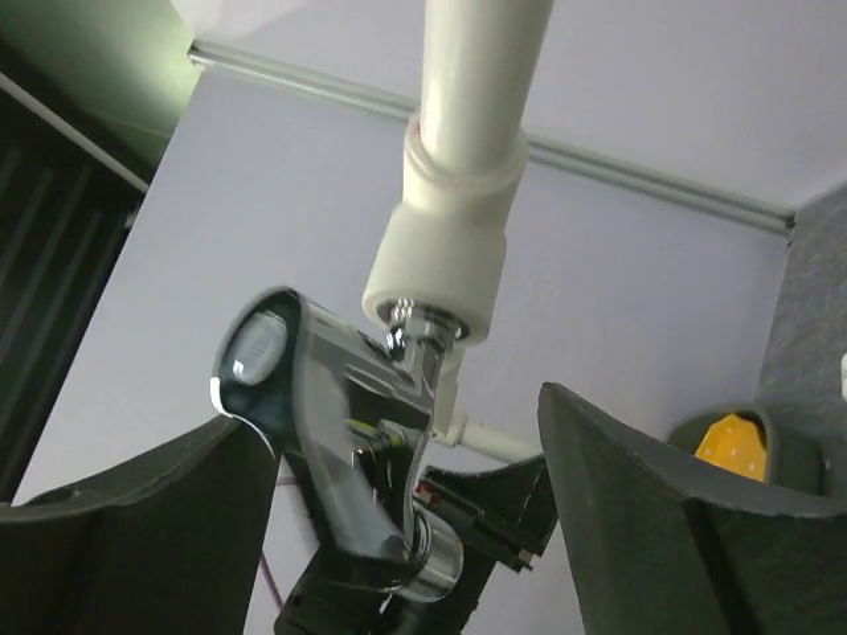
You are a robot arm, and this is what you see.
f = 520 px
Relative to my fingers, the silver faucet seen at <338, 437> is on my left.
The gap between the jaw tips and the tee socket seen at <437, 271> is about 1.4 inches.
From where the picture was taken, the silver faucet seen at <338, 437> is about 4.2 inches away.
